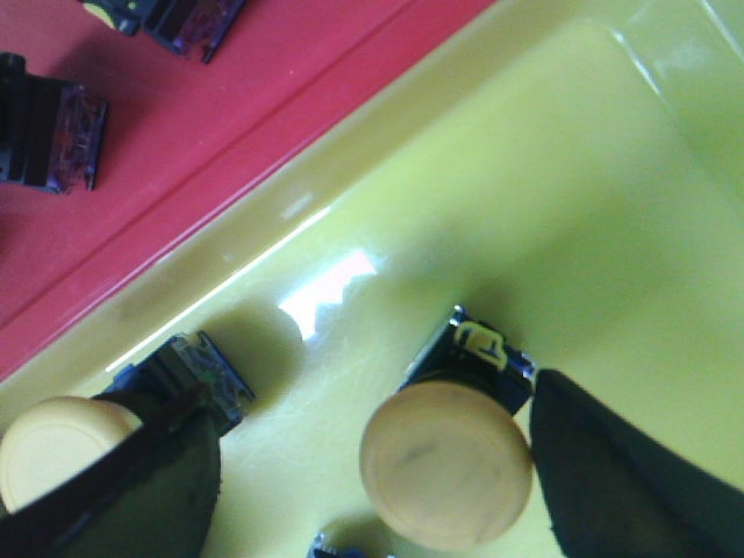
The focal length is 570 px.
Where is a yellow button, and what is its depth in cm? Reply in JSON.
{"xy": [445, 462], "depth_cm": 11.5}
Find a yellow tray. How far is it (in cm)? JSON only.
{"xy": [543, 179], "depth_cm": 19.1}
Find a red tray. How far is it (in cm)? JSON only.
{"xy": [198, 133], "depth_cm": 20.7}
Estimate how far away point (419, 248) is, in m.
0.198
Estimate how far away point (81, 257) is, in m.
0.216
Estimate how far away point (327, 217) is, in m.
0.202
